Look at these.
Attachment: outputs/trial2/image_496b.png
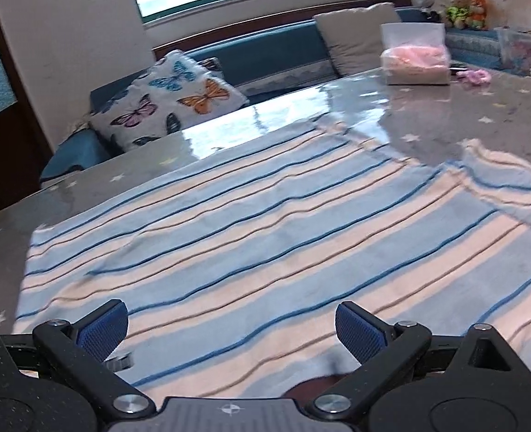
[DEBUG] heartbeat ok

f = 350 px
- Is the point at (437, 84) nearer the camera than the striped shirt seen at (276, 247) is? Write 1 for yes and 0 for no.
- 0
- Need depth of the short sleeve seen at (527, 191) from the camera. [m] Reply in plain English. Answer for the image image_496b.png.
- It's 0.237 m away.
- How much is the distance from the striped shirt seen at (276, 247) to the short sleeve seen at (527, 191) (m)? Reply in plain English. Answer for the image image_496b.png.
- Approximately 0.223 m.
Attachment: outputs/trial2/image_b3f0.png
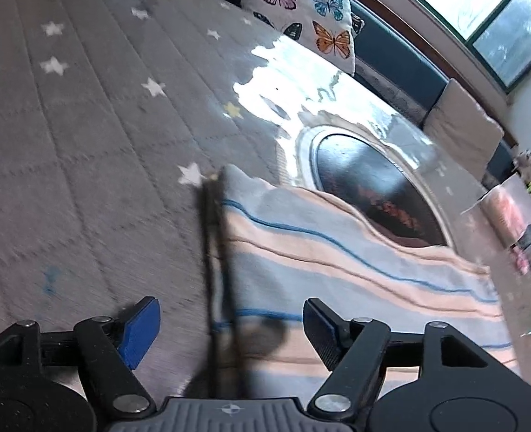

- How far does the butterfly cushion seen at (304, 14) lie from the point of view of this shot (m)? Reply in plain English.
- 1.381 m.
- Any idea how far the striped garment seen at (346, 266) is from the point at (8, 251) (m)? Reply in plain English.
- The distance is about 0.222 m.
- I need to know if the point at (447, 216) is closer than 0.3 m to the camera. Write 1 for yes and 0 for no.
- 0
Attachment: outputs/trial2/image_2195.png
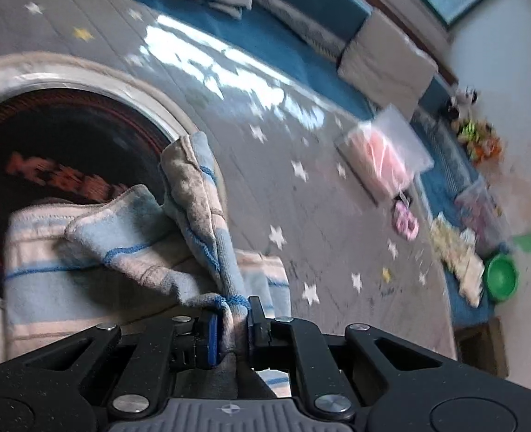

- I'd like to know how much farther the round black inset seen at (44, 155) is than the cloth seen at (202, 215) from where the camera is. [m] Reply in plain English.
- 0.094 m farther.
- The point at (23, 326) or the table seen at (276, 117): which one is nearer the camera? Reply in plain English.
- The closer one is the point at (23, 326).
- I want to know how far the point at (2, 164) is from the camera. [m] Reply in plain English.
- 0.223 m.
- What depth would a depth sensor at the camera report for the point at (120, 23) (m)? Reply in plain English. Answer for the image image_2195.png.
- I'd say 0.389 m.
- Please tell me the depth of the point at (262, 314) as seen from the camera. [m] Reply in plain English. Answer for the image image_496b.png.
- It's 0.215 m away.
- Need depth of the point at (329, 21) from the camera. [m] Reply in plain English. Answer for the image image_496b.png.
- Roughly 1.832 m.
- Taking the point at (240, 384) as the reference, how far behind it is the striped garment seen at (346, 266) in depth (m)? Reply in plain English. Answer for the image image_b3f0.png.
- About 0.096 m.
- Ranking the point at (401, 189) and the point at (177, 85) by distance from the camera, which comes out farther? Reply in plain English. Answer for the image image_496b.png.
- The point at (177, 85) is farther.
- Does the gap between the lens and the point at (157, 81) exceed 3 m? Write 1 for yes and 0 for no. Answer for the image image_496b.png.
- 0
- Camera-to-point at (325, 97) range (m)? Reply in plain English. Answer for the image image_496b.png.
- 0.572 m or so.
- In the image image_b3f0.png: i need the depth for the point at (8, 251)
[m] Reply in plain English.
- 0.142 m or so.
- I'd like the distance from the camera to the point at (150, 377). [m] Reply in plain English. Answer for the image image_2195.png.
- Somewhere near 0.072 m.
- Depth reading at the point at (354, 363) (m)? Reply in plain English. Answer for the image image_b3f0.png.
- Depth: 0.076 m.
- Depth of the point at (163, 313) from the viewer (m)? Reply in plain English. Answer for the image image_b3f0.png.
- 0.174 m, roughly.
